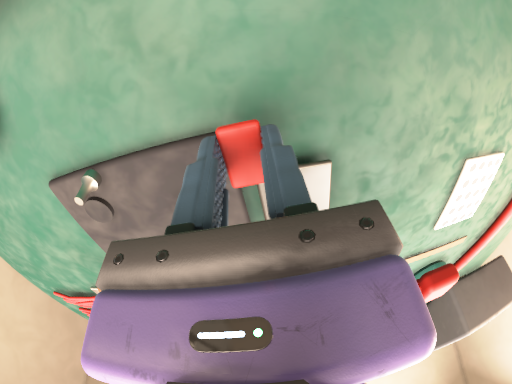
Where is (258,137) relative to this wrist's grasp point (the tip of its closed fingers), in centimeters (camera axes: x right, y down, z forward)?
(1.0, -0.5, -0.9)

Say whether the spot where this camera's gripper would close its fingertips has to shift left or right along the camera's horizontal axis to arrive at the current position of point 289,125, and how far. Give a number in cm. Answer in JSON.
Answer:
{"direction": "right", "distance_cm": 3.7}

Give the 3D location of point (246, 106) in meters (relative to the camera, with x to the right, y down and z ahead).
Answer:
(-0.007, -0.067, 0.174)

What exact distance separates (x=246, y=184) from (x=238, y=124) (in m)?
0.045

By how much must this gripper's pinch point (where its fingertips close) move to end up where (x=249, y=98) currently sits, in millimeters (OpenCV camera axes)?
(4, -44, 19)

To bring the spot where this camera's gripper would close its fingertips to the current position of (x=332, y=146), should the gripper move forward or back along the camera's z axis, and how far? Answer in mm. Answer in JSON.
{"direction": "forward", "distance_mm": 54}

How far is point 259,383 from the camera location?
3.6 cm

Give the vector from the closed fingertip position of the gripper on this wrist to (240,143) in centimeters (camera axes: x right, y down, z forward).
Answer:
(-0.1, -0.2, -0.7)

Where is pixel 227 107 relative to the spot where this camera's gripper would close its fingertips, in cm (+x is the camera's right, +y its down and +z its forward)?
(-1.4, -3.8, 2.3)

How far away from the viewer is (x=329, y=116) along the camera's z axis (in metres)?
0.184

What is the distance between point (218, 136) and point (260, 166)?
35 millimetres

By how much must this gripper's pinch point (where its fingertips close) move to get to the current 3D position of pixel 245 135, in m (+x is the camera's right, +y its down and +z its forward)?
(0.002, -0.006, -0.011)

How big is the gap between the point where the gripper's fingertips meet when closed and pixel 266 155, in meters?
0.041

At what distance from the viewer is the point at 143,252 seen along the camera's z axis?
6.7 centimetres

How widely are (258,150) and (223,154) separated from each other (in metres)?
0.023

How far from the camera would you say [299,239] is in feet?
0.203

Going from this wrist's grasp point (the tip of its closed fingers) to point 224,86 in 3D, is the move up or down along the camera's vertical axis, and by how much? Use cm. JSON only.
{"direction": "up", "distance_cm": 5.1}

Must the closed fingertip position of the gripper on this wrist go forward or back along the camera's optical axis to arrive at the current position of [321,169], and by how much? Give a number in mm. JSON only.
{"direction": "forward", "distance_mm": 50}

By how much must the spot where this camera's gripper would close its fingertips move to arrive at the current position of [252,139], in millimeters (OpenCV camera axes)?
(7, -4, -8)

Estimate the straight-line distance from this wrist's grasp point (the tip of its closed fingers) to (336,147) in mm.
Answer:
101
